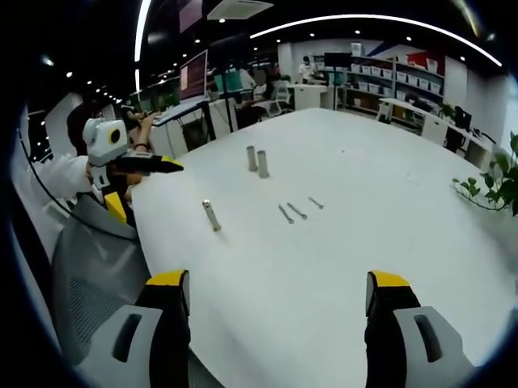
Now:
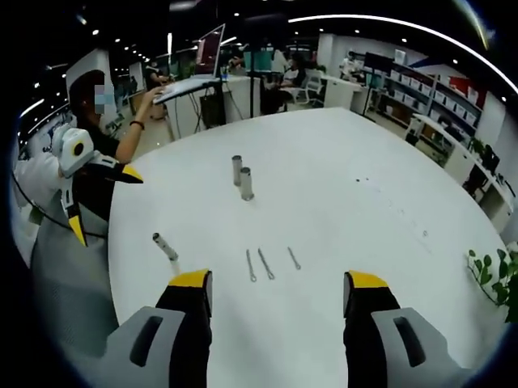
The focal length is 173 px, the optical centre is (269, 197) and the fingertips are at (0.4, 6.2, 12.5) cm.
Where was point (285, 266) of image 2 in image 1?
[311, 209]
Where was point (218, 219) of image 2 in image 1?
[247, 193]
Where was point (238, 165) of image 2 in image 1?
[252, 153]
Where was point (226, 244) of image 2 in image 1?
[260, 206]
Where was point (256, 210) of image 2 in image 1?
[275, 181]
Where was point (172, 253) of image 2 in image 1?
[216, 224]
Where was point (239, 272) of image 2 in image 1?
[277, 220]
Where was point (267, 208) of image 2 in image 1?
[282, 179]
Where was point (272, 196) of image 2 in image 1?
[283, 172]
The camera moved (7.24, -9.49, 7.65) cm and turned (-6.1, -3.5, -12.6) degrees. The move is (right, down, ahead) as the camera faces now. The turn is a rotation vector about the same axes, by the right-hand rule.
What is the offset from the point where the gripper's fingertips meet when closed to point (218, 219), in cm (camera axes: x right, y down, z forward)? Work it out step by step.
Match in image 1: (247, 193)
Lens distortion: small
With the camera's turn undone = (247, 193) rotated by (6.1, 3.5, 12.6) degrees = (261, 171)
Disparity in y = 171 - 219 = -48 px
Pixels from centre = 171 - 197 = -26 px
Depth = (focal length * move down - pixels from centre * move ahead) / disparity = (173 * (-9.49) - (-26) * 7.65) / (-48) = (-1641.77 - (-198.9)) / (-48) = -1442.87 / (-48) = 30.1 cm
Right of the camera ≈ -9.2 cm
Down from the camera ≈ 3.9 cm
Offset = (right, down, depth) - fingertips = (-9.2, 3.9, 30.1) - (0.4, 6.2, 12.5) = (-9.6, -2.3, 17.6) cm
Between the fingers? no
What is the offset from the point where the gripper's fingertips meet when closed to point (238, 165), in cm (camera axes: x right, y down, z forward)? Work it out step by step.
Match in image 1: (252, 153)
Lens distortion: small
With the camera's turn undone = (252, 153) rotated by (6.1, 3.5, 12.6) degrees = (275, 131)
Disparity in x = 275 - 238 = 37 px
Pixels from centre = 275 - 269 = 6 px
Depth = (focal length * move right - pixels from centre * move ahead) / disparity = (173 * 7.24 - 6 * 7.65) / 37 = (1252.52 - 45.9) / 37 = 1206.62 / 37 = 32.6 cm
Right of the camera ≈ -6.0 cm
Down from the camera ≈ -6.3 cm
Offset = (right, down, depth) - fingertips = (-6.0, -6.3, 32.6) - (0.4, 6.2, 12.5) = (-6.4, -12.5, 20.1) cm
Between the fingers? no
